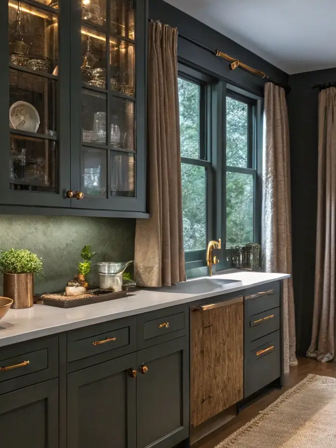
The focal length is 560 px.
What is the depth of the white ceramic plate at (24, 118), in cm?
245.1
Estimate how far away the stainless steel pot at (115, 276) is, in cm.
303.3
